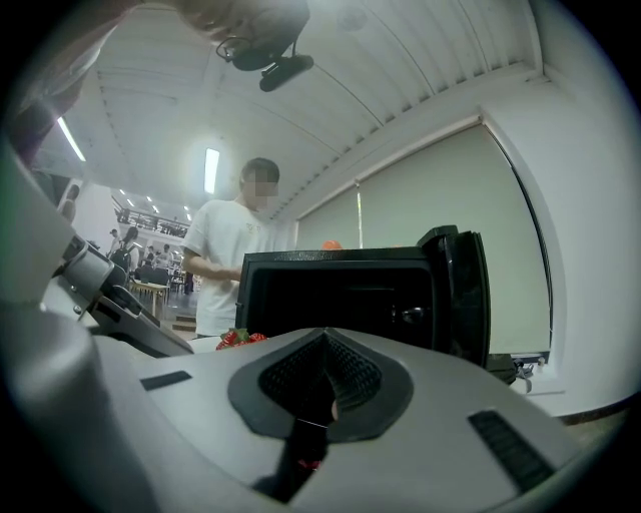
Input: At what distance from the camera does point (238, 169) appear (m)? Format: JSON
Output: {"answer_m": 2.12}
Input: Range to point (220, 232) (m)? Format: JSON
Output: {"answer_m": 0.56}
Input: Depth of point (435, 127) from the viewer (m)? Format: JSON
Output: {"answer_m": 1.07}
